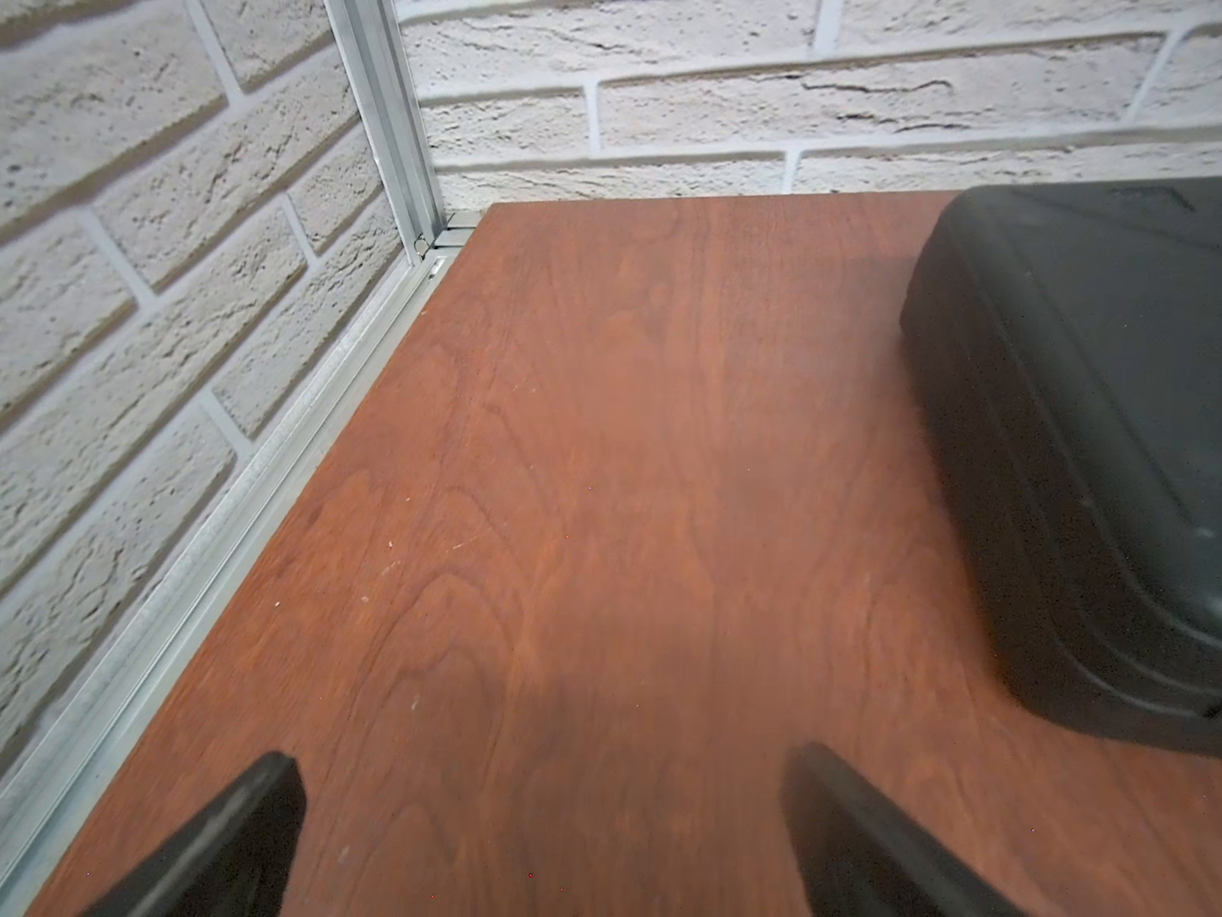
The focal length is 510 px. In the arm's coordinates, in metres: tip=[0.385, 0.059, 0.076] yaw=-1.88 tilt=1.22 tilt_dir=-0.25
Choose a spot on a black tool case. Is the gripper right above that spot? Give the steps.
Black tool case: pixel (1097, 316)
Spot straight below the gripper: (583, 840)
Error right in the picture ≈ 0.161 m
Error up in the picture ≈ 0.104 m
Picture right, in the arm's axes = (cos(yaw), sin(yaw)) = (cos(-1.88), sin(-1.88)) = (-0.304, -0.953)
Picture up, in the arm's axes = (-sin(yaw), cos(yaw)) = (0.953, -0.304)
Move = error right · picture right + error up · picture up = 0.161 · (-0.304, -0.953) + 0.104 · (0.953, -0.304) = (0.050, -0.185) m
Target = tip + move = (0.385, 0.059) + (0.050, -0.185) = (0.435, -0.126) m
Distance to move = √(0.050² + (-0.185)²) = 0.192 m
Lined up (within 0.02 m)? 0.192 ≥ 0.02, so no
